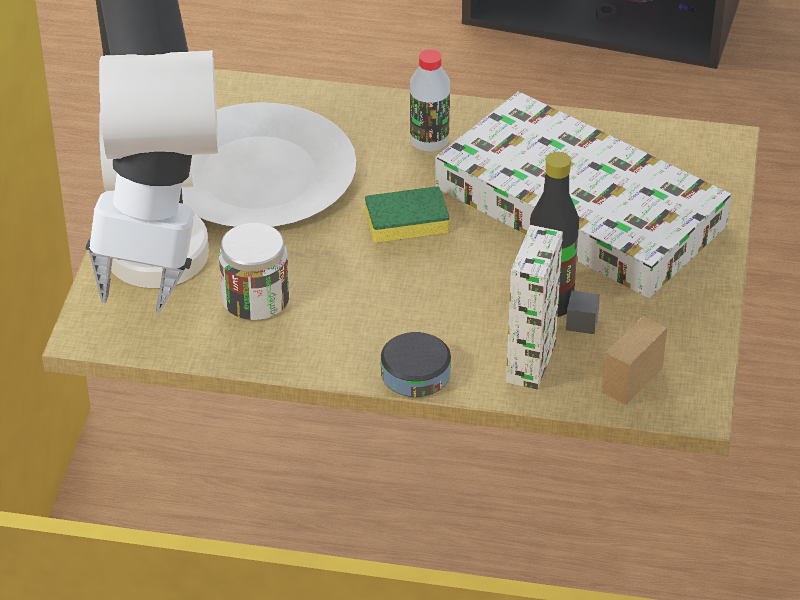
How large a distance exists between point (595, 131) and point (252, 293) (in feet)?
1.782

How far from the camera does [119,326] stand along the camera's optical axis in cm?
279.9

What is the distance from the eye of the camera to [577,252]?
9.441ft

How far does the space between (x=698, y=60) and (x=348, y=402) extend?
1916mm

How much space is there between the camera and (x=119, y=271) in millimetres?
2849

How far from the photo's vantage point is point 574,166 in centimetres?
294.3

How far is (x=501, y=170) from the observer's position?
2937mm

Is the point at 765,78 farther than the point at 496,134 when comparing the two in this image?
Yes

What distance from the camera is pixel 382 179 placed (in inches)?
118.47

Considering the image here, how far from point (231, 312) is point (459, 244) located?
0.319m

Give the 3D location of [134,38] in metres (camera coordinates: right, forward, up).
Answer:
(-0.261, 2.206, 0.257)

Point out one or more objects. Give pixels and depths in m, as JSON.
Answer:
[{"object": "sponge", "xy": [406, 214], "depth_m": 2.912}, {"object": "box", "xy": [533, 306], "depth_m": 2.627}]

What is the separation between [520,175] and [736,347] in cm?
37.5

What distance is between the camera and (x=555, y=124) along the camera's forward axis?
3.007 metres

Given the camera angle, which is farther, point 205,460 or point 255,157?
point 205,460

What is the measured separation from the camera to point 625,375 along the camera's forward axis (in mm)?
2667

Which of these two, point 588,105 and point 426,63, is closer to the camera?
point 426,63

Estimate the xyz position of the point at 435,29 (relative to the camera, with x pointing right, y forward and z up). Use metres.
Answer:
(0.072, 4.522, 0.545)
